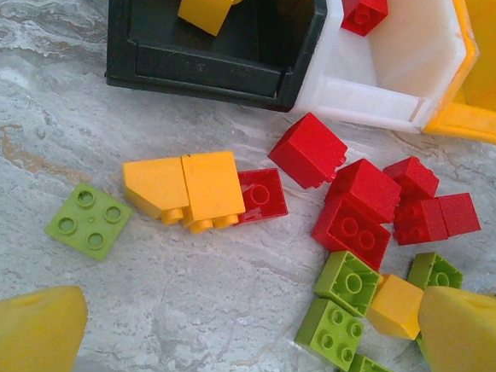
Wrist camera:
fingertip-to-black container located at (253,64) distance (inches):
6.3
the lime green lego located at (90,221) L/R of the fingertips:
left
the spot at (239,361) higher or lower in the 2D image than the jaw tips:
lower
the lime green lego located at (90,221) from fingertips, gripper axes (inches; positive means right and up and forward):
[-3.3, -0.9, 3.1]
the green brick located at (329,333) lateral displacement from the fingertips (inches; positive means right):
1.9
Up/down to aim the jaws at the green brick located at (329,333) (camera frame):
down
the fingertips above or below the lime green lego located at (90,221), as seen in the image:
below
